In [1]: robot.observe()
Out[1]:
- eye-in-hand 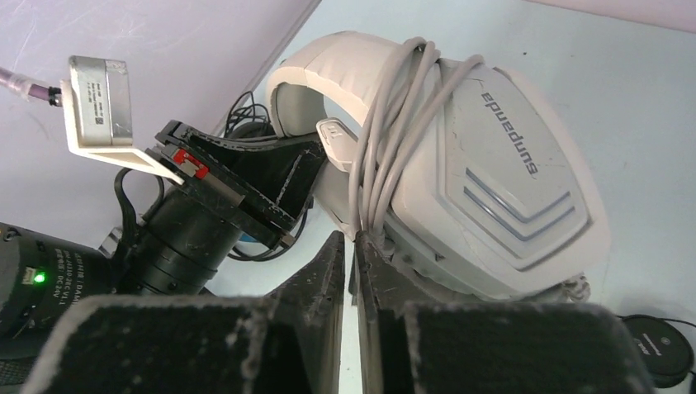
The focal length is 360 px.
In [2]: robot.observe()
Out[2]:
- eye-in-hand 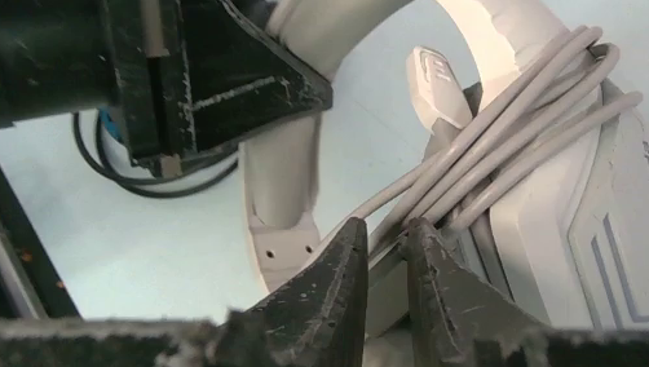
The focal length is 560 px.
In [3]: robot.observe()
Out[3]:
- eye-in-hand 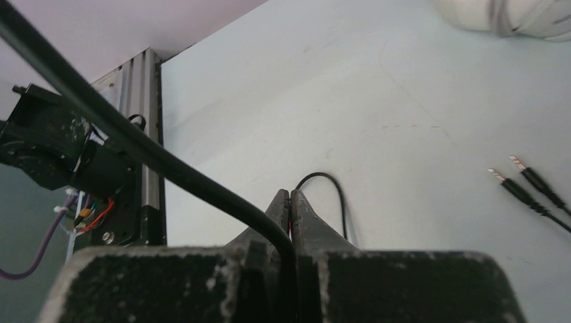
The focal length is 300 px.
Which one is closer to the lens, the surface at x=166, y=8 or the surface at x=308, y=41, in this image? the surface at x=308, y=41
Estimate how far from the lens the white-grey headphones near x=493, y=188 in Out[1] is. ~12.3 cm
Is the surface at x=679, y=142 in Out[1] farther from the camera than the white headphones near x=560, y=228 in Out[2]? yes
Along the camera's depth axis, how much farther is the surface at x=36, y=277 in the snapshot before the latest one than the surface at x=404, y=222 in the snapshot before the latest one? ~35.5 cm
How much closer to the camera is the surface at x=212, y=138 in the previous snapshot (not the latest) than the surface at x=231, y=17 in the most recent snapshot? 36.0 cm
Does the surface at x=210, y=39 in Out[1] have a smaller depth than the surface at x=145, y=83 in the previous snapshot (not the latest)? no
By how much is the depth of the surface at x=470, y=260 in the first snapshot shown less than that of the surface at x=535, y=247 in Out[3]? 8.2 cm
